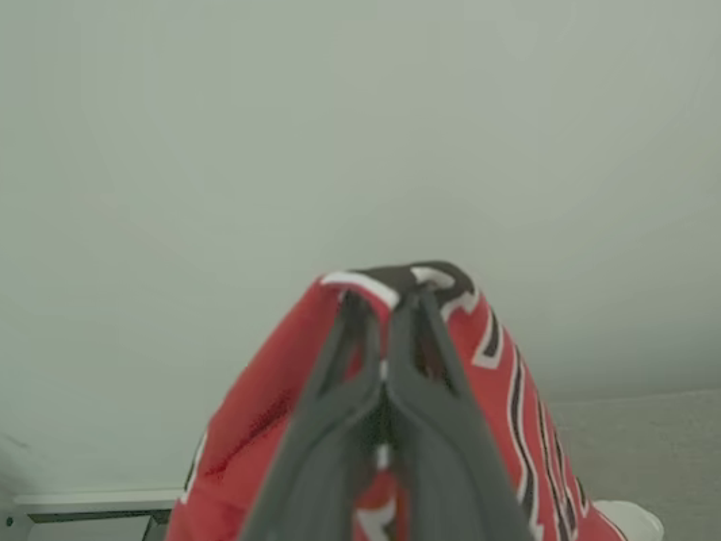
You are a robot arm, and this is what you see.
**Question:** Give me the range from the camera to the spot at (461,26). A rough figure will do. Say it as you would aloud.
**Answer:** Forty-two centimetres

**Question:** How far back from the lens is the spot at (397,177)? A rough figure will do. Say it as you would aloud.
**Answer:** Fifty centimetres

**Question:** is the camera less than 70 centimetres away from the spot at (639,139)
Answer yes or no.
**Answer:** Yes

